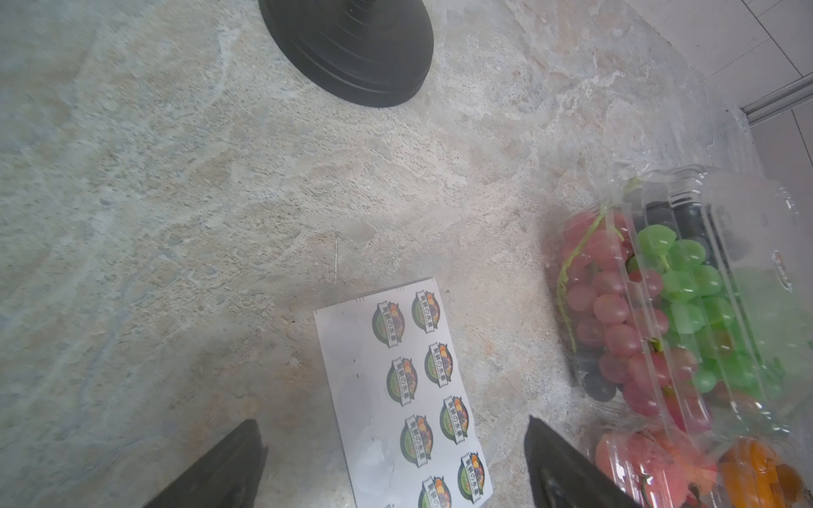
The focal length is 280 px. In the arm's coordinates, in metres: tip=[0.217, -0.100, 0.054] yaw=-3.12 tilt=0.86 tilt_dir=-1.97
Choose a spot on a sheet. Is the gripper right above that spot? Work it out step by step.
Sheet: at (396, 386)
Going straight down, the gripper lands at: (353, 406)
Offset right in the image ≈ 0.022 m
Offset up in the image ≈ 0.008 m
Image right, in the arm's axes = (cos(yaw), sin(yaw)) = (cos(-3.12), sin(-3.12)) = (-1.000, -0.022)
Image up, in the arm's axes = (-sin(yaw), cos(yaw)) = (0.022, -1.000)
Move = offset right * image right + offset up * image up = 0.022 * (-1.000, -0.022) + 0.008 * (0.022, -1.000) = (-0.022, -0.008) m
Goal = tip + move = (0.217, -0.100) + (-0.022, -0.008) = (0.195, -0.108) m
Distance to move = sqrt((-0.022)^2 + (-0.008)^2) = 0.023 m
Lined up (within 0.02 m)? 0.023 >= 0.02, so no
